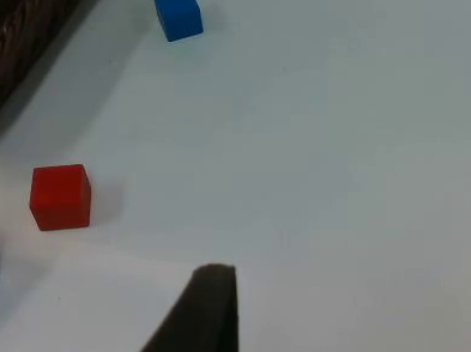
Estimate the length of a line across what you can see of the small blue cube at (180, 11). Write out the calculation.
Real span ≈ 3.1 cm
Endpoints: (159, 17), (199, 6)
Span in pixels = √((199 - 159)² + (17 - 6)²) = 41 px
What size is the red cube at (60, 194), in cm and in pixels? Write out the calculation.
Real span ≈ 4.0 cm
Endpoints: (60, 165), (60, 230)
Span in pixels = 230 - 165 = 65 px
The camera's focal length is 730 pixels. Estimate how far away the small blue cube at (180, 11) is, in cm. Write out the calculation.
Depth = focal length × real span / span in pixels = 730 × 3.1 / 41 = 55.2 cm
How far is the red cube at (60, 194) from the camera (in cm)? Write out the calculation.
Depth = focal length × real span / span in pixels = 730 × 4.0 / 65 = 44.9 cm
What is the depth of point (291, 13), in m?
0.571
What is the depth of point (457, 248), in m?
0.433
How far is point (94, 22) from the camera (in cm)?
56.9
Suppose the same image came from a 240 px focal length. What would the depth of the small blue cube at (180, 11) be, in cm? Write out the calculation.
Depth = focal length × real span / span in pixels = 240 × 3.1 / 41 = 18.1 cm
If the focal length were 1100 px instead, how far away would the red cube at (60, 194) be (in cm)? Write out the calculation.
Depth = focal length × real span / span in pixels = 1100 × 4.0 / 65 = 67.7 cm
